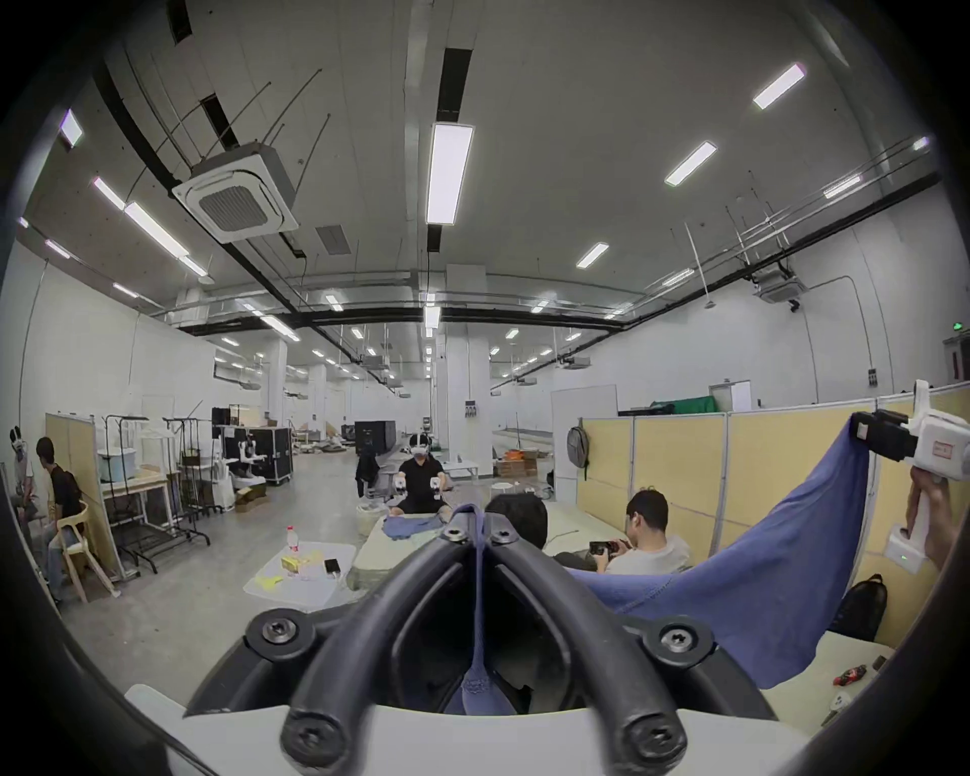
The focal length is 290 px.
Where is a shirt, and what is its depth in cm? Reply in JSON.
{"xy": [416, 473], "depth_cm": 293.9}
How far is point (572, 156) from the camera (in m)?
3.352
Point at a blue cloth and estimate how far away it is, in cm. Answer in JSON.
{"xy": [399, 526], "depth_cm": 226.4}
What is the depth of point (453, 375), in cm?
632.3
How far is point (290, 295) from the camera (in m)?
5.104
